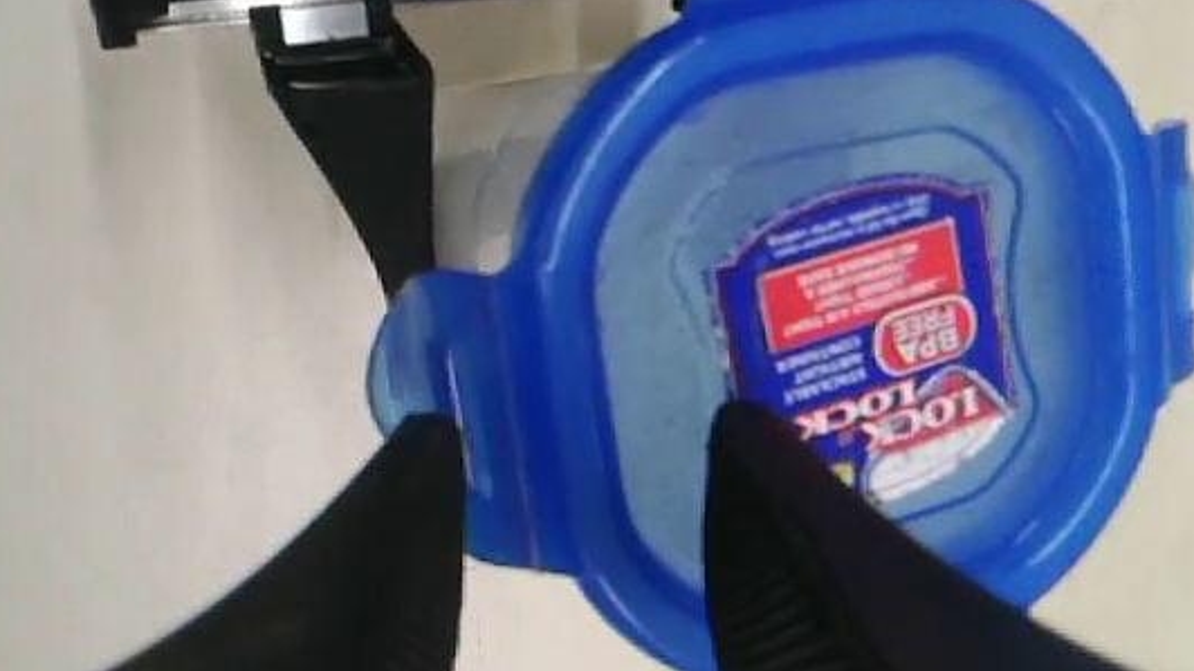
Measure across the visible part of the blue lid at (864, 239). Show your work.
True size ~ 8.8 cm
Edges: (610, 619), (1025, 1)
Apparent size = sqrt((1025 - 610)**2 + (619 - 1)**2) = 744 px
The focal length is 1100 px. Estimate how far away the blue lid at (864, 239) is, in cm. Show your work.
Depth = focal length * true size / apparent size = 1100 * 8.8 / 744 = 13.0 cm
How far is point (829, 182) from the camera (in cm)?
12.9
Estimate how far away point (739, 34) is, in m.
0.12
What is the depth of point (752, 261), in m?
0.13
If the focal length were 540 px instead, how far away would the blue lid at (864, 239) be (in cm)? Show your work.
Depth = focal length * true size / apparent size = 540 * 8.8 / 744 = 6.4 cm
